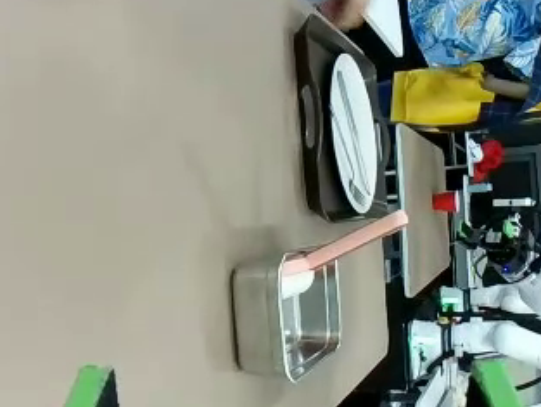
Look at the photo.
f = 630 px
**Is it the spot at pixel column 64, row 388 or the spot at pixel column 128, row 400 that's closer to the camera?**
the spot at pixel column 64, row 388

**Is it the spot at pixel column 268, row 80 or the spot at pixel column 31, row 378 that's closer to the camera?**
the spot at pixel column 31, row 378

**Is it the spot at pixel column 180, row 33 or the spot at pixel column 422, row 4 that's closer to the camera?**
the spot at pixel column 180, row 33

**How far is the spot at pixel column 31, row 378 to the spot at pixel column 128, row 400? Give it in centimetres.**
10.2 cm

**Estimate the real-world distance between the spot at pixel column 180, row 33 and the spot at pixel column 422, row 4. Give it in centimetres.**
147.0 cm

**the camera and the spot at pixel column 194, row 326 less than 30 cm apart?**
nope

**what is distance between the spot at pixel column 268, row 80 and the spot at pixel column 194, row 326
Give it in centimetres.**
31.9 cm

